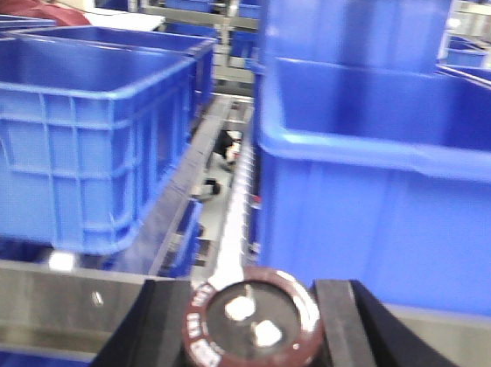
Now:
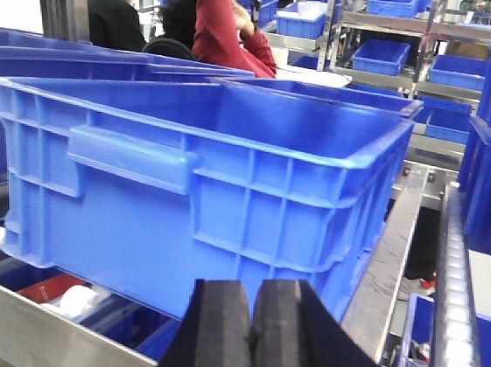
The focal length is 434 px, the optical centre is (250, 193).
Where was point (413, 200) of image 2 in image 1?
[213, 125]
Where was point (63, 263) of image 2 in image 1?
out of view
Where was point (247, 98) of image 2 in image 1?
[46, 49]
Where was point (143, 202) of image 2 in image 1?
out of view
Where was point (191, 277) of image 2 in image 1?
[16, 201]
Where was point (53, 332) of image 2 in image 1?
out of view
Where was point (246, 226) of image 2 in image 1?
[51, 153]
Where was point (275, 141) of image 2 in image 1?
[83, 87]
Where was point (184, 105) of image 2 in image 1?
out of view
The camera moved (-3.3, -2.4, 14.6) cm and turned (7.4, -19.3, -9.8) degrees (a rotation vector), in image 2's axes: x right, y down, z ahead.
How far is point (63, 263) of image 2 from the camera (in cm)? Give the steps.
Match in image 1: out of view, so can't triangulate
Depth by eye: about 38.7 cm
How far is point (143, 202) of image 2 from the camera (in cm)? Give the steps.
Match in image 1: out of view, so can't triangulate
Depth by eye: about 32.9 cm
